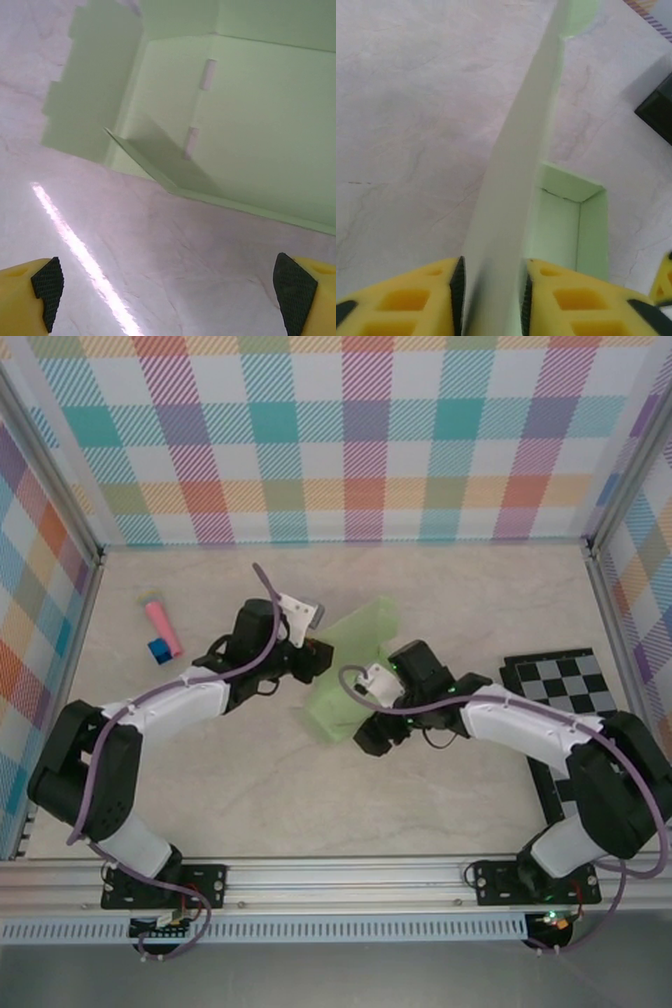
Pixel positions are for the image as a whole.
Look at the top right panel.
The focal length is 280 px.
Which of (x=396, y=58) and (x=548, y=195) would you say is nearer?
(x=548, y=195)

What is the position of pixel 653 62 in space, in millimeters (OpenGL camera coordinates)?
(252, 178, -474)

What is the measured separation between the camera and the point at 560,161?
30.4 cm

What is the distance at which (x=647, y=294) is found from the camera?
260 millimetres

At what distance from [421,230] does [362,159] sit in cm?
8.2

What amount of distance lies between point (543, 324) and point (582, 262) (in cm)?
20.2

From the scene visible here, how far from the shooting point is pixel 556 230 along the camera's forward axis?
0.261 meters

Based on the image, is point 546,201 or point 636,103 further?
point 636,103

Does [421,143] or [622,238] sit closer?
[421,143]

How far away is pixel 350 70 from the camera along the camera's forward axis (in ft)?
0.895

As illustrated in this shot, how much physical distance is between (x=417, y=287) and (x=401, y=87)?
0.258 m

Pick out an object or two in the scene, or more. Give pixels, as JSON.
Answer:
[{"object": "paper box", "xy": [511, 197]}]

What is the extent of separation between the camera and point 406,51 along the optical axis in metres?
0.310

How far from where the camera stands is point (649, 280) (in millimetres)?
269

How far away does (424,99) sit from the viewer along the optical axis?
0.286 meters

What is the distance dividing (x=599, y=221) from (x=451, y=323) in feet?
0.668

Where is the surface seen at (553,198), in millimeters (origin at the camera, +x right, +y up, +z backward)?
(50, -30, -278)

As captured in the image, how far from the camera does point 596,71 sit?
0.409 m
